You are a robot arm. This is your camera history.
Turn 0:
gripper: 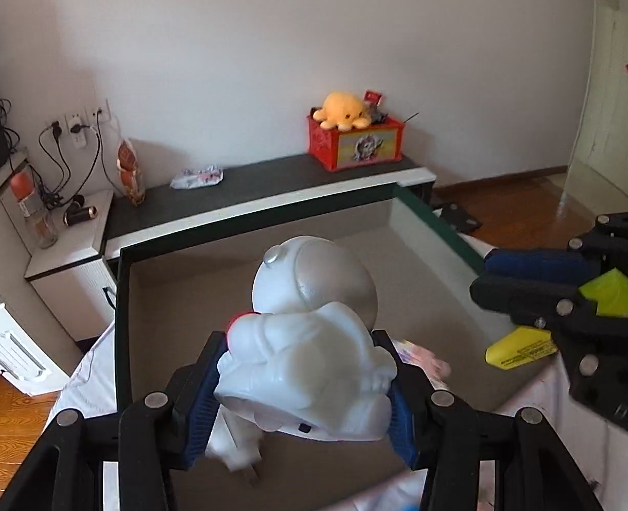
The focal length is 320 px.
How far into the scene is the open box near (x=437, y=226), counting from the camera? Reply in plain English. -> 0.275 m, roughly.
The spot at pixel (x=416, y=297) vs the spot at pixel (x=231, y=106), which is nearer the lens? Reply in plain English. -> The closer one is the spot at pixel (x=416, y=297).
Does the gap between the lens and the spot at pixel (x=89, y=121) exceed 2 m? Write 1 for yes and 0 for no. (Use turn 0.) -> 0
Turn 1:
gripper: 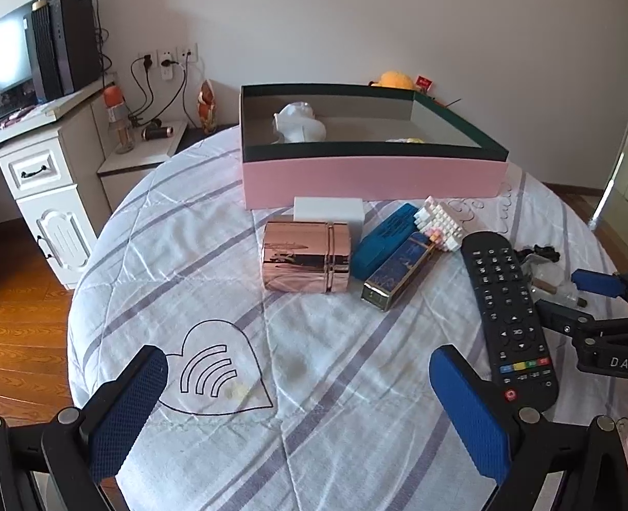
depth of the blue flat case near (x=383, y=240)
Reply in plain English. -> 0.228 m, roughly.
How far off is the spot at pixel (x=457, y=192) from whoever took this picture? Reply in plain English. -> It's about 0.304 m away.
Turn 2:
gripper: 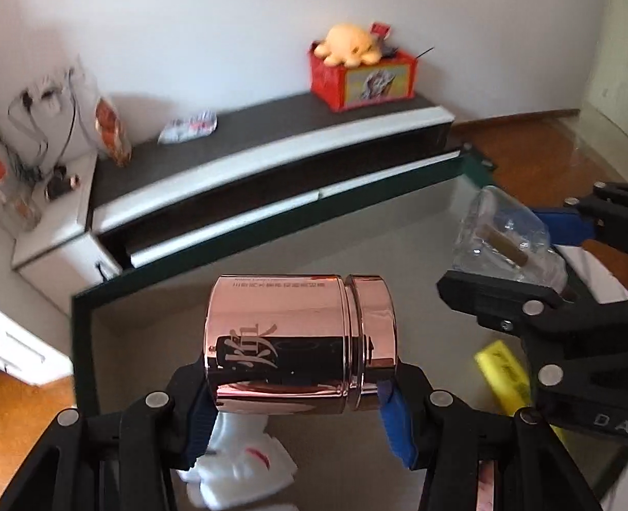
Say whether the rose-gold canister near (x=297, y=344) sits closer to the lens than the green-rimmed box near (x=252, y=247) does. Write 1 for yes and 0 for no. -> 1
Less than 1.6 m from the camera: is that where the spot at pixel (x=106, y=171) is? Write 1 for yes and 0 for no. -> 1
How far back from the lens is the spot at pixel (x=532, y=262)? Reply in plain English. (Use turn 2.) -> It's about 0.119 m away.
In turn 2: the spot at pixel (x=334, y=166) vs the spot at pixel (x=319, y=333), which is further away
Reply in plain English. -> The spot at pixel (x=334, y=166).
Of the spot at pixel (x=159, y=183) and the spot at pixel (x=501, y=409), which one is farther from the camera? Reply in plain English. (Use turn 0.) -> I'd go with the spot at pixel (x=159, y=183).
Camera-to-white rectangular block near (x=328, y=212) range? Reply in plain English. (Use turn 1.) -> Approximately 0.213 m.
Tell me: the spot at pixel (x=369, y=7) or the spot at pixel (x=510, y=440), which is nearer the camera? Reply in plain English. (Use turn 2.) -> The closer one is the spot at pixel (x=510, y=440).
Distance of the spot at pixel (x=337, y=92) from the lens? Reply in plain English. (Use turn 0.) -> 1.010 m or so.
